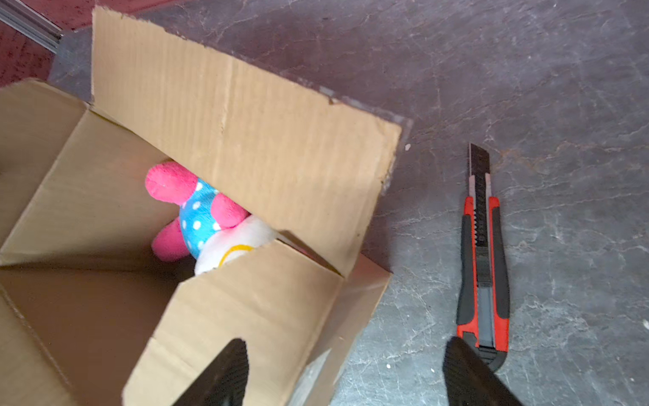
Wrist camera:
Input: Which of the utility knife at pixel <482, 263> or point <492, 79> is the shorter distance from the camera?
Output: the utility knife at pixel <482, 263>
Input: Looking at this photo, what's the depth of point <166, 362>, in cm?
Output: roughly 14.7 cm
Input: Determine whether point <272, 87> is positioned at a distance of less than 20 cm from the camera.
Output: yes
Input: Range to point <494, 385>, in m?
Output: roughly 0.070 m
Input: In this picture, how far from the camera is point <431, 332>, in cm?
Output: roughly 25.8 cm
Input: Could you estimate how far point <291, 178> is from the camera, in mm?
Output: roughly 139 mm
